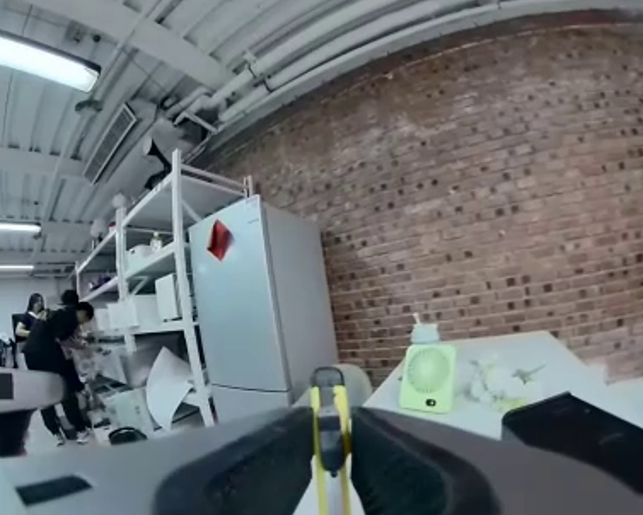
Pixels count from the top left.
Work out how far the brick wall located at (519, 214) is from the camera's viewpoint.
42.9 inches.
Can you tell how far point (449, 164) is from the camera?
50.2 inches.
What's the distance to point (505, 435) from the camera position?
11.3 inches.
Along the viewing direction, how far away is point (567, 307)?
37.0 inches.
